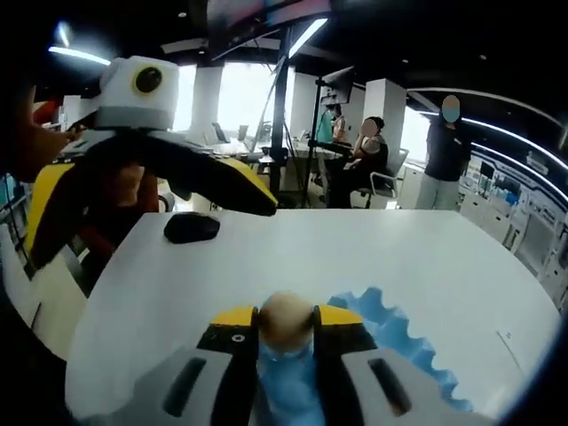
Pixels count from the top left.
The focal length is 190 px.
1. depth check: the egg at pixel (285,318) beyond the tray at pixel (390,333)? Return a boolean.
False
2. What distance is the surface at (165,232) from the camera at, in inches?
Around 10.2in
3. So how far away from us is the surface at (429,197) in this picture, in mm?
Around 1323mm
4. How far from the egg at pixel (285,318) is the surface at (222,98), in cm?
Around 444.0cm
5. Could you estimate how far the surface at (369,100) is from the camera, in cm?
Around 335.0cm
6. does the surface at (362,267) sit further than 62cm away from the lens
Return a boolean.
False
